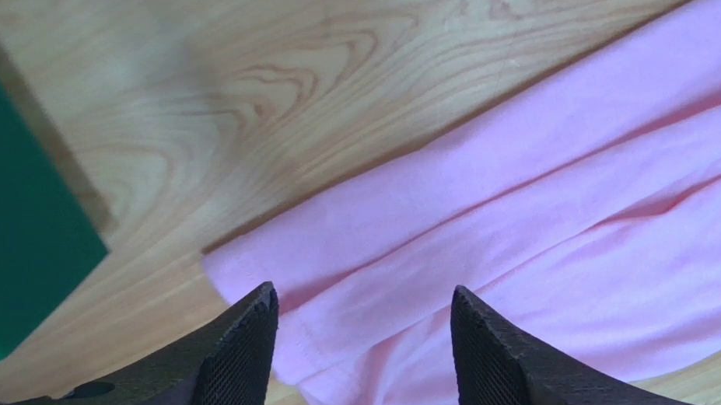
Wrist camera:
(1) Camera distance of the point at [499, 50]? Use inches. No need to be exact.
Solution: It's about 9 inches away.
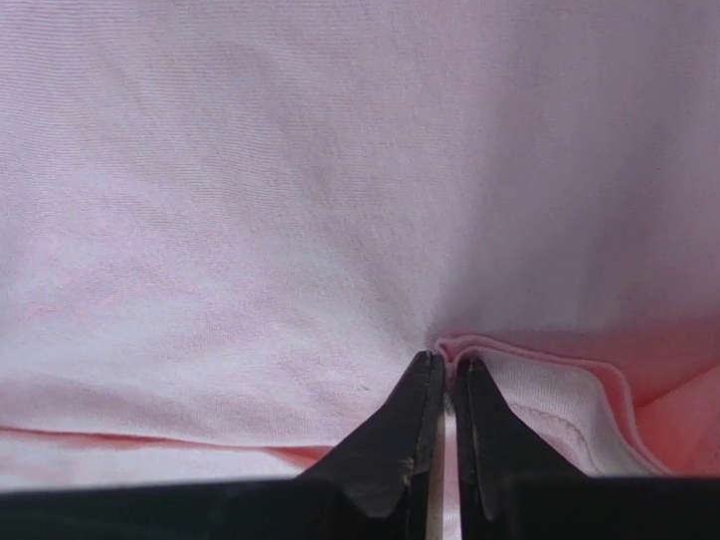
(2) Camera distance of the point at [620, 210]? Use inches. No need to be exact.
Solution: It's about 4 inches away.
